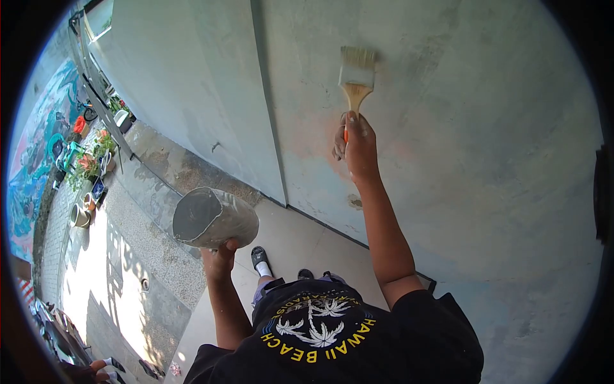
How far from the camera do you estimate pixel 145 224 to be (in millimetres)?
1426

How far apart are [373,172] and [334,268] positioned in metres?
1.250

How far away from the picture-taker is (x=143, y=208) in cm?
146.9

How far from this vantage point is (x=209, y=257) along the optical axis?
27.8cm

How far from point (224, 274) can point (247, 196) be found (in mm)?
1367

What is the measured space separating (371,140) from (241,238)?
10.31 inches

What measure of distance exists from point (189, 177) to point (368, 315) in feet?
6.259

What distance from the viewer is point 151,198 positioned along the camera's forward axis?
1.530 metres

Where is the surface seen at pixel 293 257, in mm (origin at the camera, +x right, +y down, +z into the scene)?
(-109, 464, 1399)

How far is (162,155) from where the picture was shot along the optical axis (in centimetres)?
170.7

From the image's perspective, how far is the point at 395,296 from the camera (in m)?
0.305

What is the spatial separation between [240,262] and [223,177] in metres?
0.775

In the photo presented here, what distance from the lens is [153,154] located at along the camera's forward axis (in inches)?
68.37

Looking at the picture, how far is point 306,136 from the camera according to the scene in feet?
2.145

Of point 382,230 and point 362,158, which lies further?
point 382,230

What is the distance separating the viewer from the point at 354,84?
11.86 inches

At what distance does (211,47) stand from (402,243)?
0.745 meters

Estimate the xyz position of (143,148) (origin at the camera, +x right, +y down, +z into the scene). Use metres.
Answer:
(-2.102, -0.582, 1.787)

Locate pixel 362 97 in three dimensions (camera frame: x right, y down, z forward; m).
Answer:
(0.095, -0.171, 0.308)
